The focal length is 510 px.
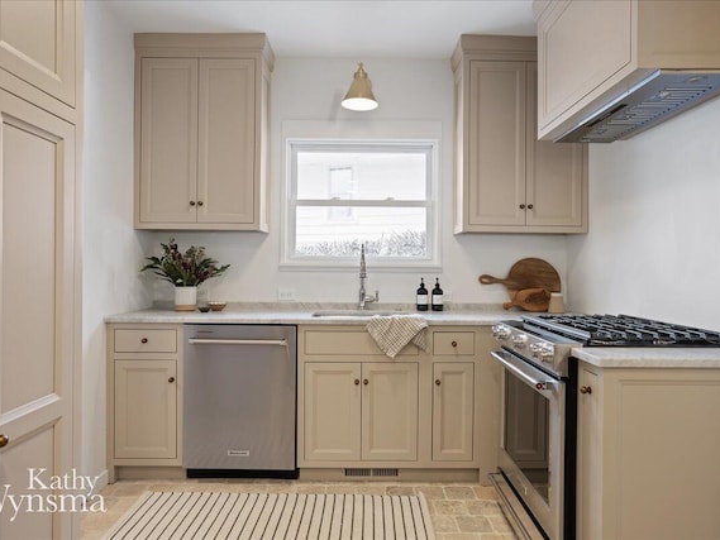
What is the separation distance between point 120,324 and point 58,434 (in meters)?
1.52

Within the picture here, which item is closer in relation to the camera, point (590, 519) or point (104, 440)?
point (590, 519)

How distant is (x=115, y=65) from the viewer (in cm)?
293

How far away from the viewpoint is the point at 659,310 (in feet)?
7.91

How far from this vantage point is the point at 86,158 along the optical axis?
2605 millimetres

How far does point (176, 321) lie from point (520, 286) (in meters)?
2.20

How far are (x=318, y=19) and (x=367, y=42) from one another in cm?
40

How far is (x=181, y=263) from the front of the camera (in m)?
3.26

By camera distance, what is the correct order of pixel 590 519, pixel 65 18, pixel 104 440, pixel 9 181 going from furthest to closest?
pixel 104 440, pixel 590 519, pixel 65 18, pixel 9 181

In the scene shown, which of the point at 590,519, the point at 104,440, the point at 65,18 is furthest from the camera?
the point at 104,440

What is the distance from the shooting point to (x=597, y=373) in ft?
5.72

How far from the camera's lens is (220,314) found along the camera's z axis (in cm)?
304

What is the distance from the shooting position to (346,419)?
288 centimetres

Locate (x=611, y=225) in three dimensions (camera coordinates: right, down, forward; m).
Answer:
(1.42, -0.25, 2.87)

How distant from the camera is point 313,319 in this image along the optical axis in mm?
2881

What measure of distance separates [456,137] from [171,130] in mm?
1839

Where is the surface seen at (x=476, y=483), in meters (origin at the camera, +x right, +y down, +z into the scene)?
(0.66, 1.22, 2.90)

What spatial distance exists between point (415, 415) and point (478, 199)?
137 centimetres

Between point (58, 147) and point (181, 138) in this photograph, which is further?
point (181, 138)

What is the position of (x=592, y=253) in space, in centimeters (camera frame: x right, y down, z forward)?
(141, -10, 309)

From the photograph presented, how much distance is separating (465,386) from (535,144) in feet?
5.10

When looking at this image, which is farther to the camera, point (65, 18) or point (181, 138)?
point (181, 138)

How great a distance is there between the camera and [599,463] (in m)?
1.73
